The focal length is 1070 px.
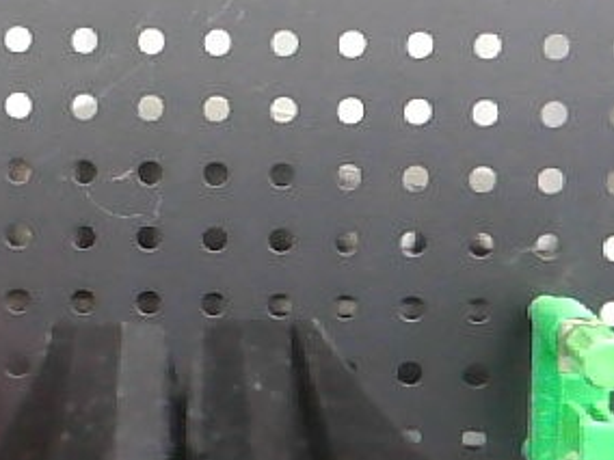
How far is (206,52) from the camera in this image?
25.7 centimetres

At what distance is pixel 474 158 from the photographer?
0.267m

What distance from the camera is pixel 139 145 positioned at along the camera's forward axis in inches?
10.19

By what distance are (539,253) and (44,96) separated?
0.416 ft

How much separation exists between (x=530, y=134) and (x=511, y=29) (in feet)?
0.086

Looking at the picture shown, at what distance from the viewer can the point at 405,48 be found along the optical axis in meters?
0.261

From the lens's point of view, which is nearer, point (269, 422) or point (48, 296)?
point (269, 422)

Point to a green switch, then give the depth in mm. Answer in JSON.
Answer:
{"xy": [576, 420], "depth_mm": 247}

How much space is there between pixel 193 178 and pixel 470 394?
0.282 feet

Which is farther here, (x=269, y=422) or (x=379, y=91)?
(x=379, y=91)

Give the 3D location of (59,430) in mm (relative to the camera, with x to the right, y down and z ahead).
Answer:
(-21, 17, 91)

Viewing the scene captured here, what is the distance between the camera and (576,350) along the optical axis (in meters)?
0.242

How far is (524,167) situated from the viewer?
0.269 meters

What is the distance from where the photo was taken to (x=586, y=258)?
274 mm

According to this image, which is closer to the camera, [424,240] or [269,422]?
[269,422]

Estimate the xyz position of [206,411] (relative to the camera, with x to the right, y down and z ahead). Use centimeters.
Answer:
(-0.9, 1.6, 9.8)

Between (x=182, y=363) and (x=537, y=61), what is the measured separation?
0.366ft

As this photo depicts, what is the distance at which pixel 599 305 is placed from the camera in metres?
0.276
